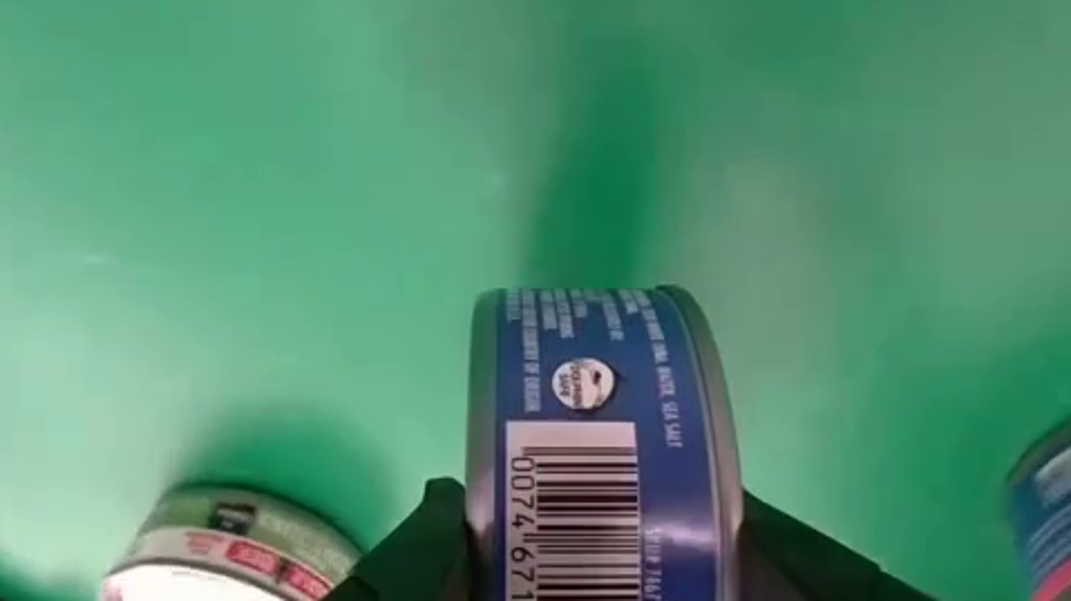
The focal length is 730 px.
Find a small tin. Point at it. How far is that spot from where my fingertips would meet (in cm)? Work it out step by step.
Where the fingertips would meet: pixel (586, 521), depth: about 11.0 cm
Small tin: pixel (604, 472), depth: about 8.7 cm
Forward = object depth - fingertip depth = 8.7 - 11.0 = -2.3 cm
Right of the fingertips: about 0.0 cm
Down from the fingertips: about -1.0 cm
Distance = sqrt(forward^2 + right^2 + down^2) = sqrt((-2.3)^2 + 0.0^2 + (-1.0)^2) = 2.5 cm
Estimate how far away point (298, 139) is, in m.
0.148
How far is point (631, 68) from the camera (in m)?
0.129
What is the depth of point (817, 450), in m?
0.192
